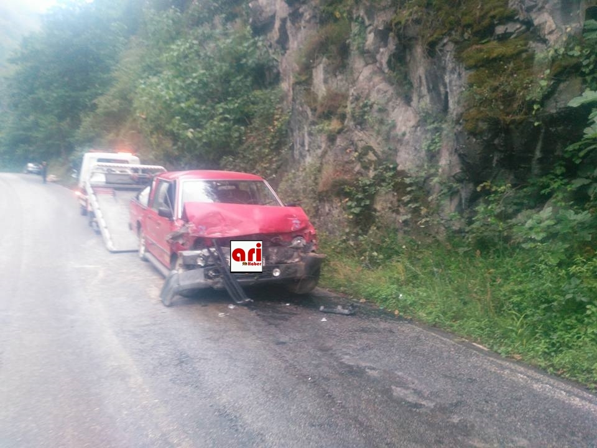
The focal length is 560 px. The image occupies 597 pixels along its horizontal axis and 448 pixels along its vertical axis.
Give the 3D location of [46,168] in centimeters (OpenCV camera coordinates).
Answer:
(-1418, -314, 3144)

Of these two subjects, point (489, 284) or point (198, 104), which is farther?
point (198, 104)

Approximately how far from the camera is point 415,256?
8.90 m

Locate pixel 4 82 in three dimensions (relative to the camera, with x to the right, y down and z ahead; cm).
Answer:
(-2016, -971, 3825)

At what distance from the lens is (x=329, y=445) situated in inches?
162

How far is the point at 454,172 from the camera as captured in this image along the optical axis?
899 centimetres

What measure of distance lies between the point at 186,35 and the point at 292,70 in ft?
21.6

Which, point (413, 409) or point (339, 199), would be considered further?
point (339, 199)

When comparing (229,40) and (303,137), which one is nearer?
(303,137)

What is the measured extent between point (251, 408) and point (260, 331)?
215 cm

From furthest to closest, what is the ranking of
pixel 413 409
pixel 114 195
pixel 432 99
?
1. pixel 114 195
2. pixel 432 99
3. pixel 413 409

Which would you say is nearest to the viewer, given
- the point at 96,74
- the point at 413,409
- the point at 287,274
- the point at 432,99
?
the point at 413,409

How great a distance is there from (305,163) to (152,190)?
4056 mm

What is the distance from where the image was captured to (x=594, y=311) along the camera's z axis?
19.4ft

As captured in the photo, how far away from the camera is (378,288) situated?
8.45m

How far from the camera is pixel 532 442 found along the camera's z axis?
4.25m

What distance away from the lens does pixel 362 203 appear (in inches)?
413

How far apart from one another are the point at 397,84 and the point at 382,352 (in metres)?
6.13

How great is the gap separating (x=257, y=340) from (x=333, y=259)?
11.6ft

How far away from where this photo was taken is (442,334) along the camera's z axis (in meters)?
6.95

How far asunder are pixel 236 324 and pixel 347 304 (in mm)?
1888

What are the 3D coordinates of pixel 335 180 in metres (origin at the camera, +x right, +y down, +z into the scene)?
(0.74, -0.88, 11.17)

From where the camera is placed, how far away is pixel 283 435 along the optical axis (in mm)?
4285
